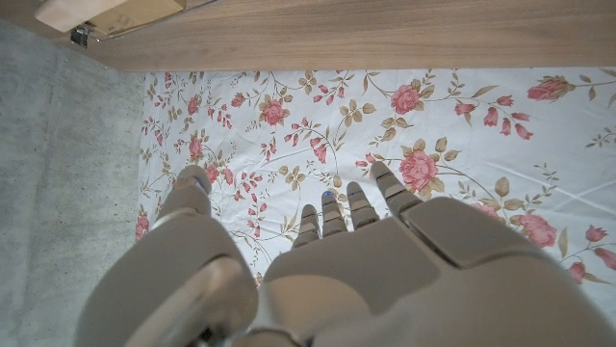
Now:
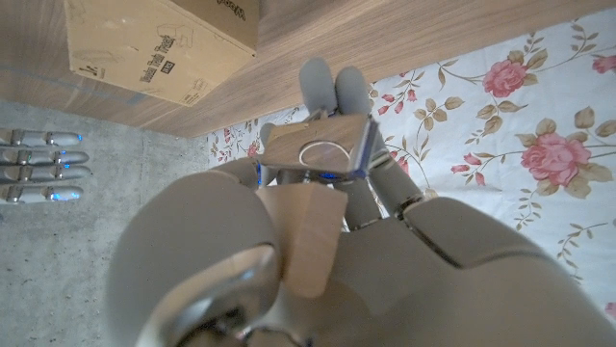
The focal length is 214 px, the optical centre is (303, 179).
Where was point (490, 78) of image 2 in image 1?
[396, 96]
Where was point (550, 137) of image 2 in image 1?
[419, 153]
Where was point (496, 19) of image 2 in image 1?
[404, 49]
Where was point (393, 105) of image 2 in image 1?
[325, 96]
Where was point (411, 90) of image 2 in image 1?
[342, 87]
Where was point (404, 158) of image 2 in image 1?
[324, 145]
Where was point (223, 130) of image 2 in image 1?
[164, 74]
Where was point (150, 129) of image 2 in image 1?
[68, 47]
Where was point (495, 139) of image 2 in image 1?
[388, 146]
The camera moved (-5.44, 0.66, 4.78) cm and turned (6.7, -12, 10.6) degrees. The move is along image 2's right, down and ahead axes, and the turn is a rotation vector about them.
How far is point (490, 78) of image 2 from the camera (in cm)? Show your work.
In image 1: (396, 96)
Lens distortion: small, but non-square pixels can throw off triangulation
Estimated depth ≈ 32.3 cm
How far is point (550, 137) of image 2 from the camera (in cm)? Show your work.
In image 1: (419, 153)
Lens distortion: small
Corrected for the turn = (419, 153) rotated by (-6.7, 12, -10.6) degrees = (477, 148)
Parallax in x = 477 - 550 = -73 px
Pixels from centre = 477 - 303 = 174 px
Depth = (focal length × move right - pixels from centre × move ahead) / parallax = (214 × (-5.44) - 174 × 4.78) / (-73) = (-1164.16 - 831.72) / (-73) = -1995.88 / (-73) = 27.3 cm
